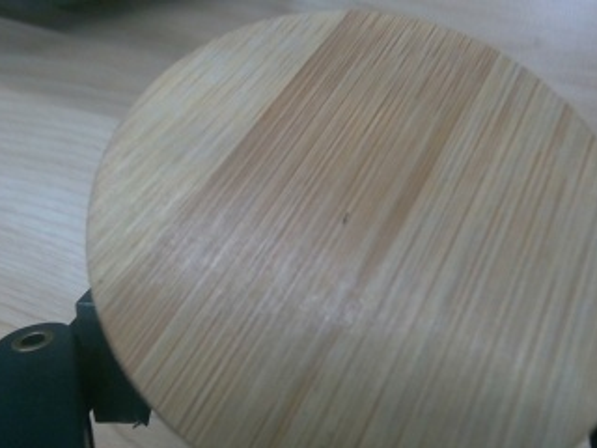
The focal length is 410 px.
pixel (64, 34) camera distance (meters): 0.19
pixel (10, 58) z-depth (meters): 0.18
pixel (66, 88) → pixel (540, 58) length (meters): 0.21
pixel (8, 27) range from camera (meters): 0.19
pixel (540, 58) distance from viewpoint (meters): 0.18
range to pixel (66, 88) (meters): 0.17
